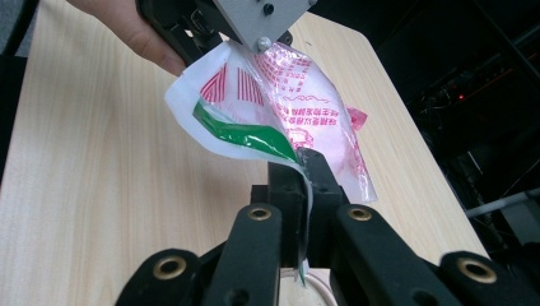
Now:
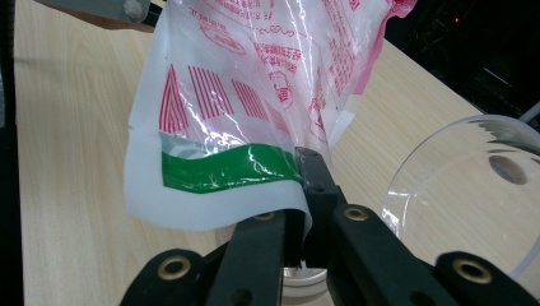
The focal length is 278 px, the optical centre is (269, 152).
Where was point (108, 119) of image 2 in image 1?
[125, 112]
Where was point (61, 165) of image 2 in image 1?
[60, 153]
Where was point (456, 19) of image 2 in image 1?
[460, 96]
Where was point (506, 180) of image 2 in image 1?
hidden
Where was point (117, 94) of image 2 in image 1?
[141, 86]
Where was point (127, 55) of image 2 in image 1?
hidden
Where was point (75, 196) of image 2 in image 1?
[66, 198]
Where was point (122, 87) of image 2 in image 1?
[149, 78]
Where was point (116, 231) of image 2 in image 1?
[99, 253]
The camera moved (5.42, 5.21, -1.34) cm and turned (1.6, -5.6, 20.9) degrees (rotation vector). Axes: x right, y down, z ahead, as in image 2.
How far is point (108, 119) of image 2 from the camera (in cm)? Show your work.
Match in image 1: (125, 112)
Lens distortion: small
Corrected for the turn = (125, 112) rotated by (-1.6, 5.6, -20.9) degrees = (154, 168)
Parallax in y = 168 - 119 = 49 px
Pixels from centre = 168 - 152 = 16 px
Depth = (focal length * move down - pixels from centre * move ahead) / parallax = (278 * 5.21 - 16 * (-1.34)) / 49 = (1448.38 - (-21.44)) / 49 = 1469.82 / 49 = 30.0 cm
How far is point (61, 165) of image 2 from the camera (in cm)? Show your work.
Match in image 1: (60, 153)
Lens distortion: small
Corrected for the turn = (60, 153) rotated by (-1.6, 5.6, -20.9) degrees = (113, 226)
Parallax in y = 226 - 165 = 61 px
Pixels from centre = 226 - 152 = 74 px
Depth = (focal length * move down - pixels from centre * move ahead) / parallax = (278 * 5.21 - 74 * (-1.34)) / 61 = (1448.38 - (-99.16)) / 61 = 1547.54 / 61 = 25.4 cm
